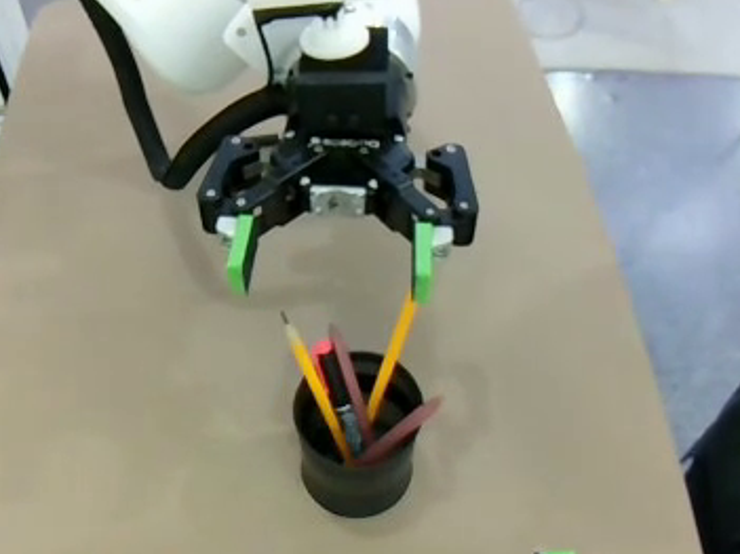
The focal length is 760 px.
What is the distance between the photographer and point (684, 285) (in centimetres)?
182.4

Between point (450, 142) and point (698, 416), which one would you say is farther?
point (698, 416)

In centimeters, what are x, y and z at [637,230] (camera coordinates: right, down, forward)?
(69.9, -13.1, 192.5)

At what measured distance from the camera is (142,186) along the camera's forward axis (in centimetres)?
71.7

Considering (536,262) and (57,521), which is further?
(536,262)

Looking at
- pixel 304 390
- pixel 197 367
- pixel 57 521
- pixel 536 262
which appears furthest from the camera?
pixel 536 262

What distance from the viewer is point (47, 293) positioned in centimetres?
64.1

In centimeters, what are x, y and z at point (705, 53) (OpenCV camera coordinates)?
(115.5, -79.0, 240.8)

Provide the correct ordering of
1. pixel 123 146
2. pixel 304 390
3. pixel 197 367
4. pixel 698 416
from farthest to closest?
pixel 698 416 → pixel 123 146 → pixel 197 367 → pixel 304 390

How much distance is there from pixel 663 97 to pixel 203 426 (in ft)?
6.887

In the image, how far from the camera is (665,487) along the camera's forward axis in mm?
545

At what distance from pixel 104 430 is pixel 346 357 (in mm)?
219

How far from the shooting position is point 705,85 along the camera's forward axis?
2309mm

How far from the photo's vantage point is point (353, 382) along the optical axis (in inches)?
19.38

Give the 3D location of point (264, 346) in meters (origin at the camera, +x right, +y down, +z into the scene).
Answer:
(-0.085, 0.056, 0.613)

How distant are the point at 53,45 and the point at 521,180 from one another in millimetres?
578

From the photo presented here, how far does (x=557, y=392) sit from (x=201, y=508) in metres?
0.290

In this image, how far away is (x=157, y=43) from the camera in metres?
0.518

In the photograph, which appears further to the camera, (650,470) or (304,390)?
(650,470)

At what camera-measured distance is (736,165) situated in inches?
82.45

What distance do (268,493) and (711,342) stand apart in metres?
1.490

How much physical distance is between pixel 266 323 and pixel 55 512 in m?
0.229

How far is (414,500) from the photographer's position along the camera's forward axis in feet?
1.765
